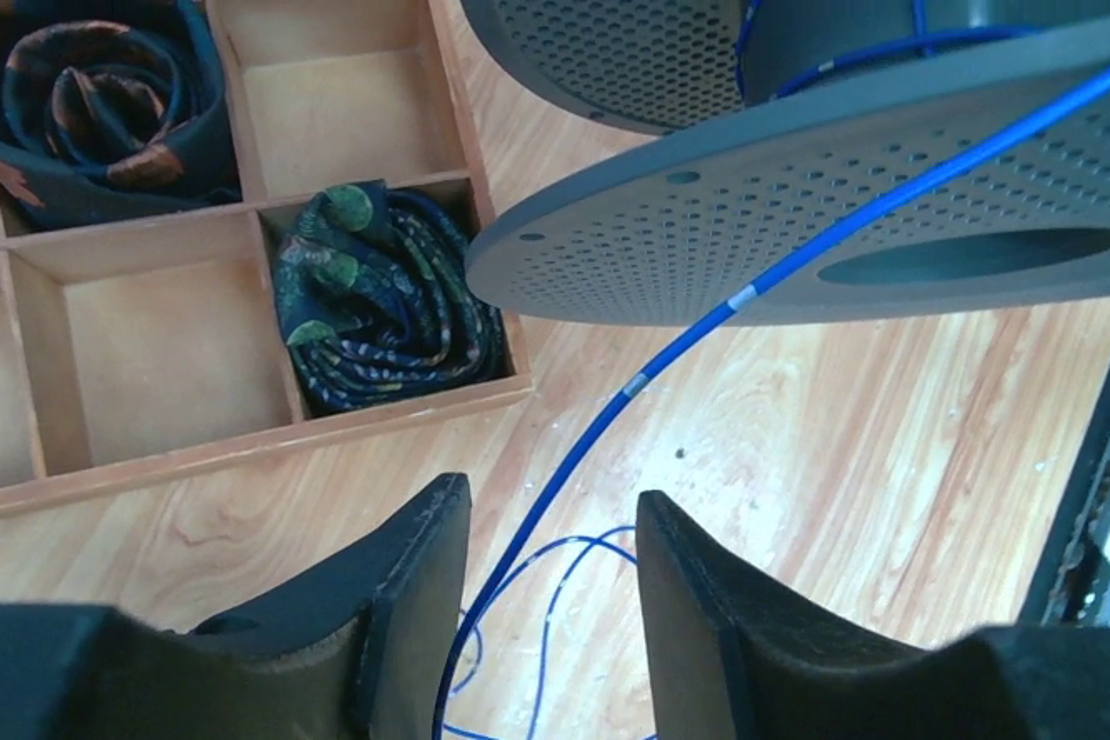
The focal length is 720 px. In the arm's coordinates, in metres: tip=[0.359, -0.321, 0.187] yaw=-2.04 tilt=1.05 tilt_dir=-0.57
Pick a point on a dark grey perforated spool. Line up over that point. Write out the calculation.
Dark grey perforated spool: pixel (1104, 212)
Going straight down, the gripper lands at: (484, 513)
Error right in the image ≈ 0.067 m
Error up in the image ≈ 0.038 m
Image right, in the arm's axes = (cos(yaw), sin(yaw)) = (cos(-2.04), sin(-2.04)) = (-0.452, -0.892)
Image up, in the arm's axes = (-sin(yaw), cos(yaw)) = (0.892, -0.452)
Move = error right * image right + error up * image up = 0.067 * (-0.452, -0.892) + 0.038 * (0.892, -0.452) = (0.004, -0.077) m
Goal = tip + move = (0.359, -0.321) + (0.004, -0.077) = (0.363, -0.398) m
Length of the move = sqrt(0.004^2 + (-0.077)^2) = 0.077 m
Lined up already (within 0.02 m)? 0.077 >= 0.02, so no
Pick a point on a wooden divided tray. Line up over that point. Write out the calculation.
Wooden divided tray: pixel (62, 367)
Going straight down, the gripper lands at: (484, 513)
Error right in the image ≈ -0.165 m
Error up in the image ≈ 0.050 m
Image right, in the arm's axes = (cos(yaw), sin(yaw)) = (cos(-2.04), sin(-2.04)) = (-0.452, -0.892)
Image up, in the arm's axes = (-sin(yaw), cos(yaw)) = (0.892, -0.452)
Move = error right * image right + error up * image up = -0.165 * (-0.452, -0.892) + 0.050 * (0.892, -0.452) = (0.119, 0.125) m
Goal = tip + move = (0.359, -0.321) + (0.119, 0.125) = (0.478, -0.196) m
Length of the move = sqrt(0.119^2 + 0.125^2) = 0.173 m
Lined up already (within 0.02 m)? 0.173 >= 0.02, so no
